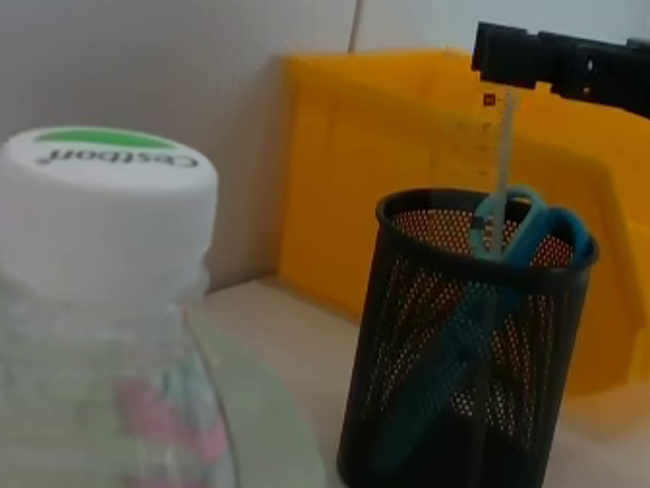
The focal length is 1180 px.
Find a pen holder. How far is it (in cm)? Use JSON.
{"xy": [465, 351], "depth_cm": 40.3}
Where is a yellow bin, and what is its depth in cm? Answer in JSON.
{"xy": [382, 122], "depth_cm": 55.2}
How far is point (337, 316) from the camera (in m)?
0.591
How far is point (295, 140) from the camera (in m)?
0.587
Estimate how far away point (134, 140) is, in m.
0.182
